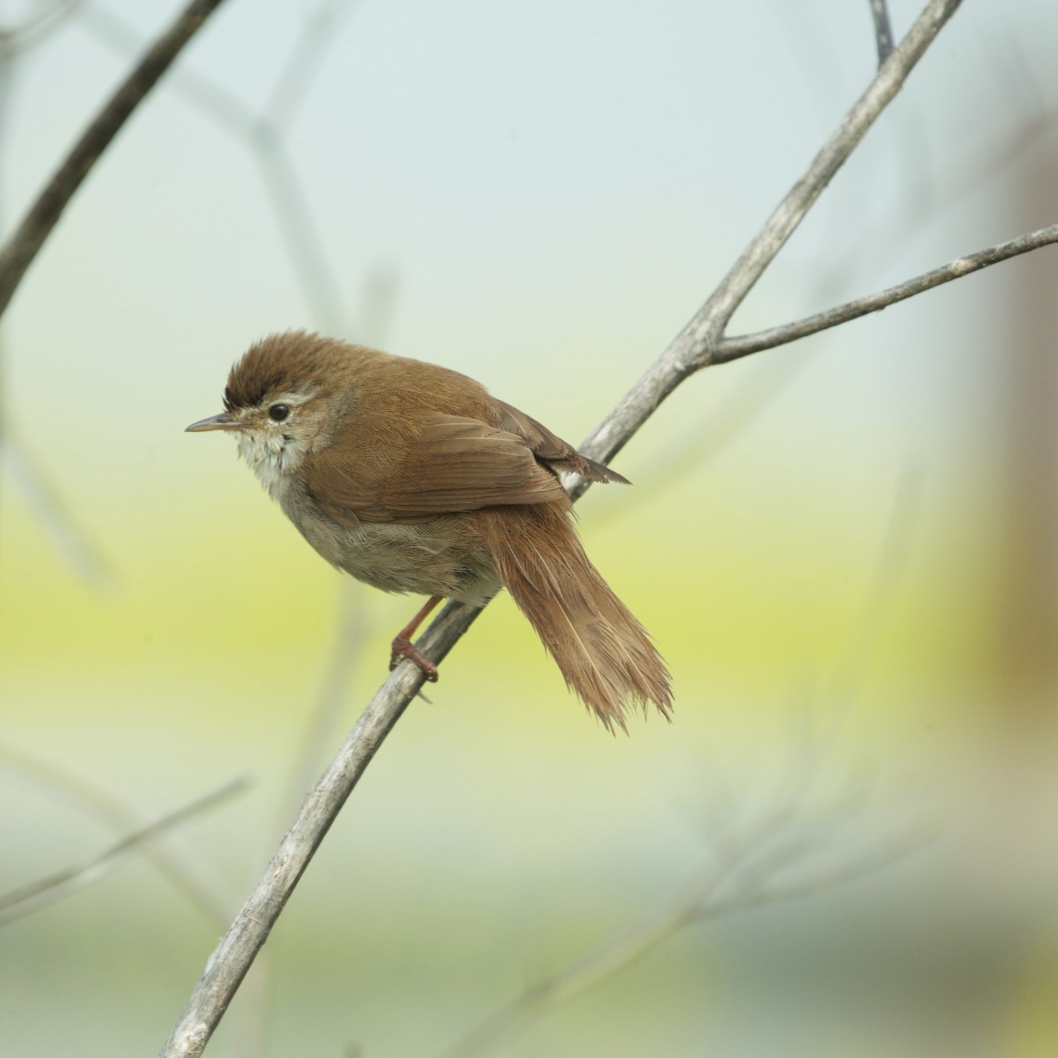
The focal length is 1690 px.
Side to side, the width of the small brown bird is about 0.049 meters.
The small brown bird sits 0.360 meters from the camera.
